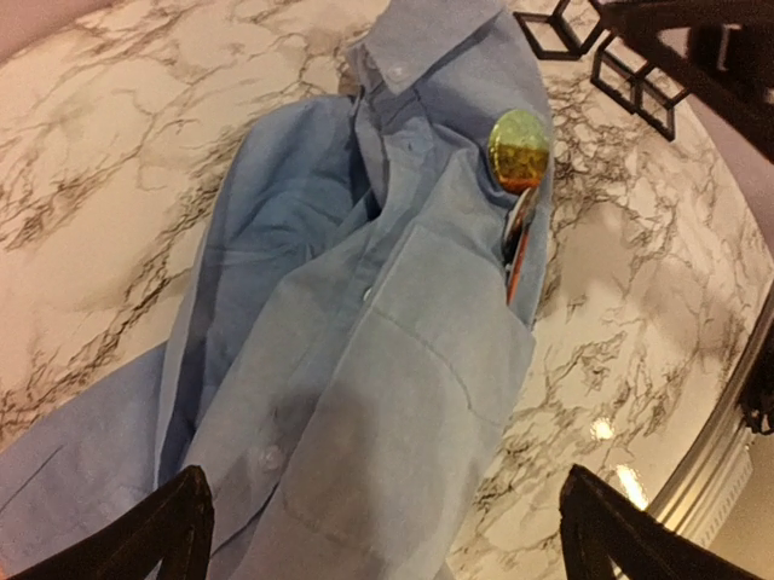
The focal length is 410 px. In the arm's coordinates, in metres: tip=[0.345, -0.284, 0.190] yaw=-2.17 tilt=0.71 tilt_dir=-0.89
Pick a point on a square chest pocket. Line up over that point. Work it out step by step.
Square chest pocket: pixel (442, 290)
Going straight down, the gripper lands at: (318, 427)
Error right in the image: about 0.040 m
Error up in the image: about 0.069 m
Image right, in the arm's axes = (cos(yaw), sin(yaw)) = (cos(-2.17), sin(-2.17)) = (-0.564, -0.826)
Image up, in the arm's axes = (-sin(yaw), cos(yaw)) = (0.826, -0.564)
Move = error right * image right + error up * image up = 0.040 * (-0.564, -0.826) + 0.069 * (0.826, -0.564) = (0.034, -0.072) m
Target = tip + move = (0.345, -0.284) + (0.034, -0.072) = (0.379, -0.356) m
Length of the move = sqrt(0.034^2 + (-0.072)^2) = 0.080 m
Lined up to begin with (within 0.02 m)? 0.080 >= 0.02, so no
